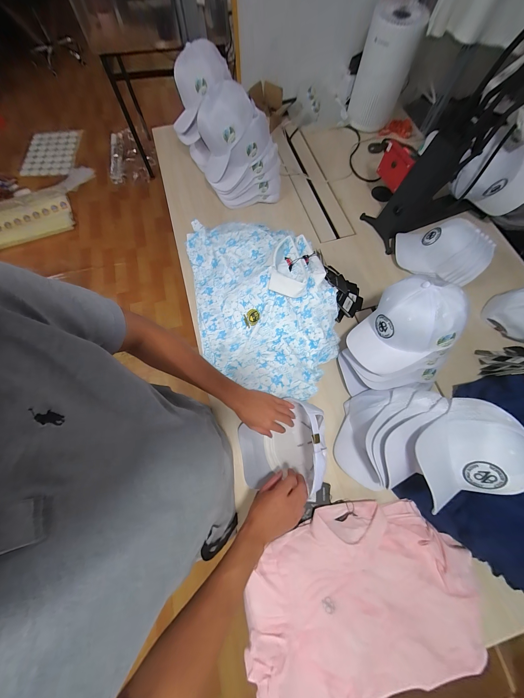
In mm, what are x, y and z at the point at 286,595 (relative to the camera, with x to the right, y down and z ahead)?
(55, 555, 532)

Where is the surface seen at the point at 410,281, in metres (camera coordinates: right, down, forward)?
(0.325, -0.148, 0.517)

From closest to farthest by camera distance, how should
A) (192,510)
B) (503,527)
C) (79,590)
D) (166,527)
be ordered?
(79,590) < (166,527) < (192,510) < (503,527)

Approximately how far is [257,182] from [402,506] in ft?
3.570

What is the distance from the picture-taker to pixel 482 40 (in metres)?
0.795

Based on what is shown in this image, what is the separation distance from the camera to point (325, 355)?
27.43 inches

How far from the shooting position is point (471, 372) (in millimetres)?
719

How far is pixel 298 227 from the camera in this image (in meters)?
0.994

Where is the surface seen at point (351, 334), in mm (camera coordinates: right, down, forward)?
(244, -40, 649)

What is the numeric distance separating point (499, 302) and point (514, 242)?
1.957 feet

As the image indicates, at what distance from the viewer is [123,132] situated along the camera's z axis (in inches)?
76.40

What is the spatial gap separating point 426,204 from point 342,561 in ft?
3.397

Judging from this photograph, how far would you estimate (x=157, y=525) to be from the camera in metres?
0.259

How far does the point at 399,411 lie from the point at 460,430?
4.29 inches

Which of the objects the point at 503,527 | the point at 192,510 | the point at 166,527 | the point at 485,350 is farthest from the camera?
the point at 485,350

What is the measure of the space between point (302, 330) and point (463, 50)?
1178 mm

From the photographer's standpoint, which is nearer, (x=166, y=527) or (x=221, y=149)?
(x=166, y=527)

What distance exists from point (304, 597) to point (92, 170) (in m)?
2.898

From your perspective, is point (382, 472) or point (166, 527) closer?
point (166, 527)

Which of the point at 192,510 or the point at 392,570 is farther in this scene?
the point at 392,570

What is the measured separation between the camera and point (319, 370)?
2.299 ft

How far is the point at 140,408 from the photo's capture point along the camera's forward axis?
0.307m

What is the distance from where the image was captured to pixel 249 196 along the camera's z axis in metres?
0.882
